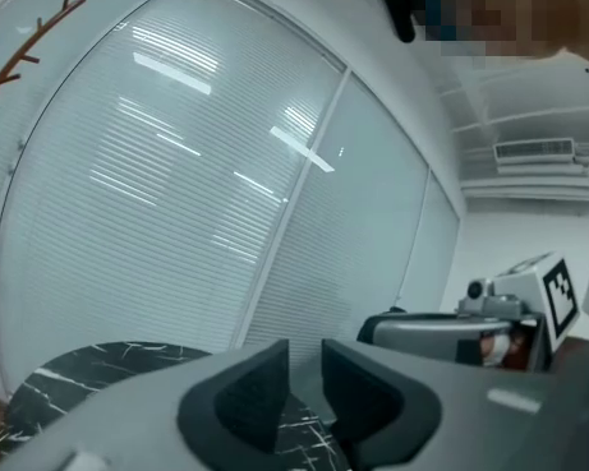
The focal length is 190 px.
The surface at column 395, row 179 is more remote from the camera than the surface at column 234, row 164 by 56 centimeters.
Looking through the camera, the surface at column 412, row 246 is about 150 centimeters away.
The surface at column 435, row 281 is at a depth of 187 centimeters.
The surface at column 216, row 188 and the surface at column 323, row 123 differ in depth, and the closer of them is the surface at column 216, row 188.
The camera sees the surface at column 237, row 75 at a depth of 73 centimeters.
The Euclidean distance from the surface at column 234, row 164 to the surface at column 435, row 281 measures 230 centimeters.
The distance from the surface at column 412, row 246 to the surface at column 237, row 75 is 169 centimeters.
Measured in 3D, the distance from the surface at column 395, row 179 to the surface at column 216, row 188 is 123 centimeters.
